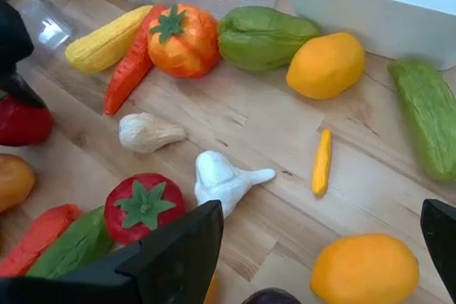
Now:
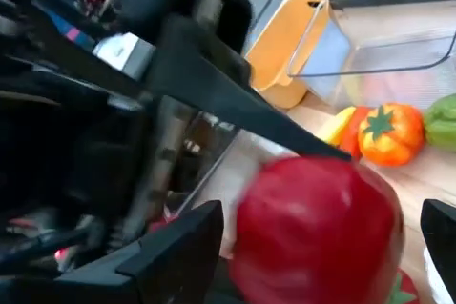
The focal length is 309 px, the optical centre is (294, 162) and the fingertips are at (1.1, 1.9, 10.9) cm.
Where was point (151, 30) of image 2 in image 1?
out of view
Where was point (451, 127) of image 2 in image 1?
[239, 39]
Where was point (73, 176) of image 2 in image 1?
out of view
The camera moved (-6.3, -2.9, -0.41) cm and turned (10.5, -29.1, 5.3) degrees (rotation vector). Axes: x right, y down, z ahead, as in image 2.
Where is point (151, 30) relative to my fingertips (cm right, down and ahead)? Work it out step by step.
Match in image 1: out of view, so can't triangulate
Depth by eye ≈ 11.9 cm
Right of the camera = (x - centre x) × depth / focal length = (151 - 294) × 11.9 / 309 = -5.5 cm
Down from the camera = (y - centre y) × depth / focal length = (30 - 162) × 11.9 / 309 = -5.1 cm
From the fingertips = (right, down, depth) - fingertips = (-5.5, -5.1, 11.9) - (1.1, 1.9, 10.9) = (-6.6, -7.0, 1.0) cm
Would closing now pinch that exact spot? no
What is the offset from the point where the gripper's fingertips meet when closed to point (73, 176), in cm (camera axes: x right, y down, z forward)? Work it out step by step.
Match in image 1: out of view, so can't triangulate
Depth by eye ≈ 12.0 cm
Right of the camera = (x - centre x) × depth / focal length = (73 - 294) × 12.0 / 309 = -8.6 cm
Down from the camera = (y - centre y) × depth / focal length = (176 - 162) × 12.0 / 309 = 0.5 cm
From the fingertips = (right, down, depth) - fingertips = (-8.6, 0.5, 12.0) - (1.1, 1.9, 10.9) = (-9.7, -1.4, 1.1) cm
Would closing now pinch that exact spot? no
